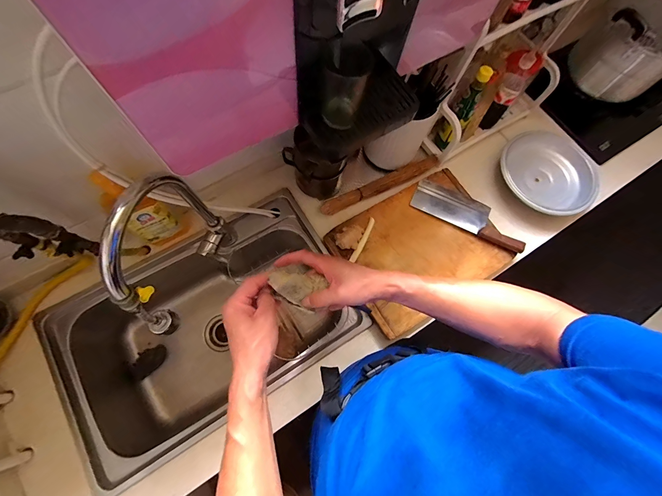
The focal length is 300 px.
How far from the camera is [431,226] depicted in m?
0.789

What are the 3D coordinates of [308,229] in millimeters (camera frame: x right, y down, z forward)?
(-62, -51, 803)

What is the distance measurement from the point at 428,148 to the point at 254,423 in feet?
2.744

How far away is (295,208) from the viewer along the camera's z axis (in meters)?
0.814

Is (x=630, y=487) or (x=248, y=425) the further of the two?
(x=248, y=425)

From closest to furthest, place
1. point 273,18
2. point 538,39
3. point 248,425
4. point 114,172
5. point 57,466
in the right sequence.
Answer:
point 273,18
point 248,425
point 114,172
point 57,466
point 538,39

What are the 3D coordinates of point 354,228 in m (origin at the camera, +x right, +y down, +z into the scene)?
(0.059, -0.050, 0.748)

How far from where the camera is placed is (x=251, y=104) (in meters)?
0.367

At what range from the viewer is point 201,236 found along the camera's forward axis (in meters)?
0.726

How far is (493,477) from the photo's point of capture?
225mm

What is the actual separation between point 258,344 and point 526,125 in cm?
107.4

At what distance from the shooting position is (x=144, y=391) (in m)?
0.794

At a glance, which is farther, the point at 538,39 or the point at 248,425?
the point at 538,39

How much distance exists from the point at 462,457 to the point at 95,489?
735 mm

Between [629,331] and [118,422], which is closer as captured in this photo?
[629,331]

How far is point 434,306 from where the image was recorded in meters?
0.417

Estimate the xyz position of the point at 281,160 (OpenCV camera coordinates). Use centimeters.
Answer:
(-13.7, -23.9, 81.3)

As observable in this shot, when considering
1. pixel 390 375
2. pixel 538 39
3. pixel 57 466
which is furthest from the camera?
pixel 538 39

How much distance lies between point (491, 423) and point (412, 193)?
63.7 centimetres

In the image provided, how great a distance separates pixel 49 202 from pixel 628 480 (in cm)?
85.2

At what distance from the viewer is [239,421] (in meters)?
0.328

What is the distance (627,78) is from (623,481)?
1.078 meters

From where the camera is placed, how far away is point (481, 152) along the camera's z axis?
0.896 metres
